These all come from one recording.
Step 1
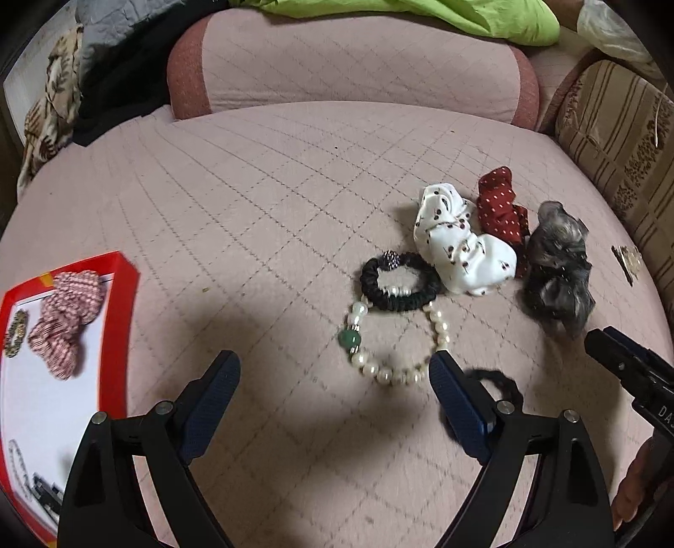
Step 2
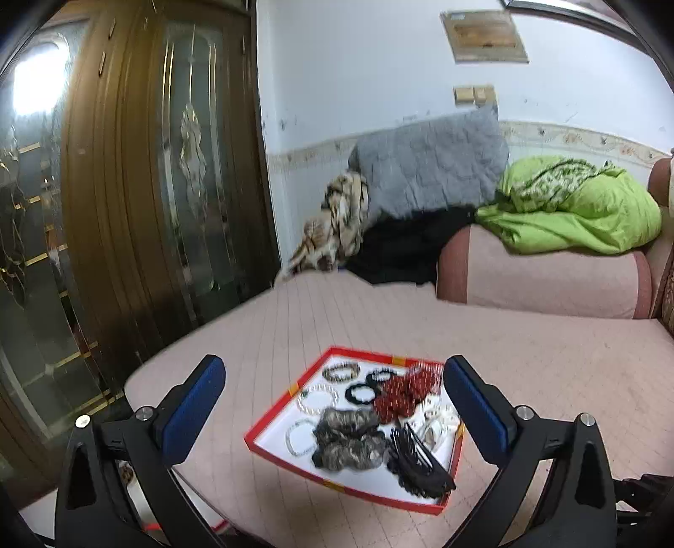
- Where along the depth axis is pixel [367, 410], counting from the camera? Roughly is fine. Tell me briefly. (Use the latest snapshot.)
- 30 centimeters, roughly.
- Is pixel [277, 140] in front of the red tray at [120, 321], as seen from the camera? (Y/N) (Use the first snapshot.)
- N
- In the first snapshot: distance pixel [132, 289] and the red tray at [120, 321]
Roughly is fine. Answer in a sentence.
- My estimate is 3 centimeters.
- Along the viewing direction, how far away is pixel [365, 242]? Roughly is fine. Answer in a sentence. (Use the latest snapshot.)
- The camera is 94 centimeters from pixel [365, 242].
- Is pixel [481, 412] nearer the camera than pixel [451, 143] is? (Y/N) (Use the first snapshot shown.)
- Y
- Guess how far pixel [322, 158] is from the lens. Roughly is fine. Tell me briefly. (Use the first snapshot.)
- Depth: 24 centimeters.
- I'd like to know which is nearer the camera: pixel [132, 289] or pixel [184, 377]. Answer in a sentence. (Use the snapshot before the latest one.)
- Pixel [184, 377] sits closer.
